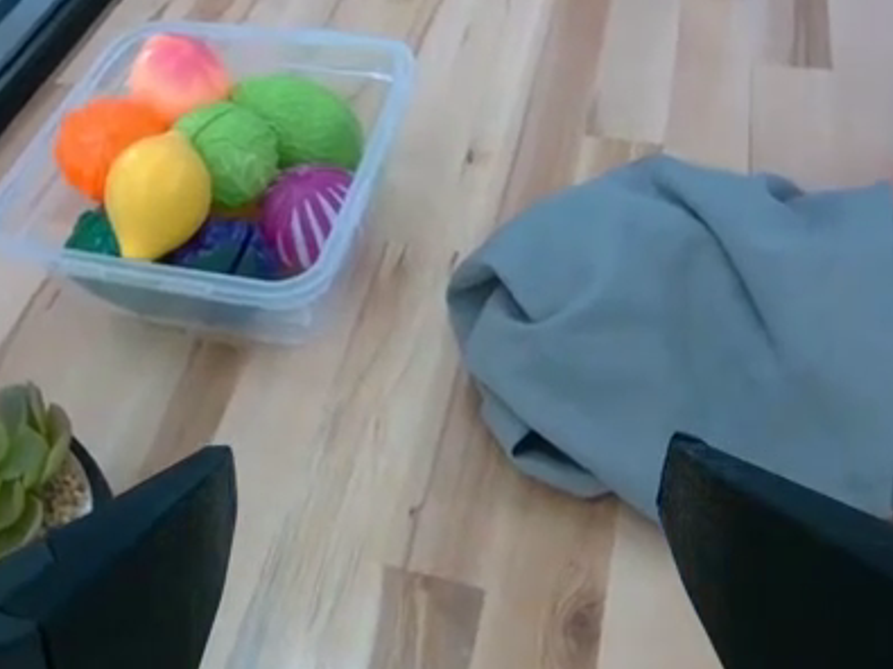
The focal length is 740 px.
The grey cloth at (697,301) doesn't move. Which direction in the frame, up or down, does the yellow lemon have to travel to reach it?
down
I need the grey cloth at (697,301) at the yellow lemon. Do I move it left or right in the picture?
left
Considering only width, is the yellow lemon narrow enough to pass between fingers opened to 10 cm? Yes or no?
yes
